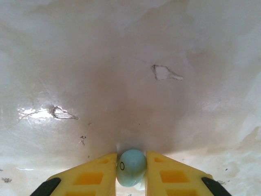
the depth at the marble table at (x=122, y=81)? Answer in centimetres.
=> Depth: 7.4 centimetres.
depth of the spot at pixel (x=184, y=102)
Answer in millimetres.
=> Close to 84 millimetres.
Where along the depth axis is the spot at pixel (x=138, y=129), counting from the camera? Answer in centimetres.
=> The spot at pixel (x=138, y=129) sits about 8.8 centimetres away.
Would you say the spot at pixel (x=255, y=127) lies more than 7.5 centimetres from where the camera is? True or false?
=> true
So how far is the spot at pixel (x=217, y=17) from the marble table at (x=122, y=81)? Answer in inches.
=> 1.9 inches
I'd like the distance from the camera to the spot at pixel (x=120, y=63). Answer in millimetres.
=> Roughly 71 millimetres from the viewpoint.
